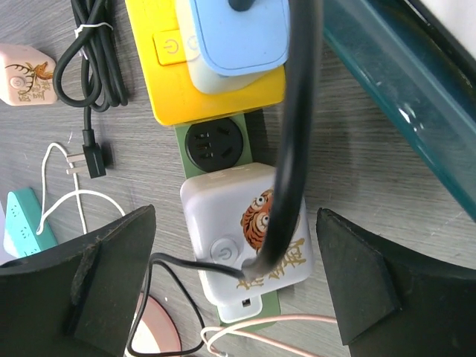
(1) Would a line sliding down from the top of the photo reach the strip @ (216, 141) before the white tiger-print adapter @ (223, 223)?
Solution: yes
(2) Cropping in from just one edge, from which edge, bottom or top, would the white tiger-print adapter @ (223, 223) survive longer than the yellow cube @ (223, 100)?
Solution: top
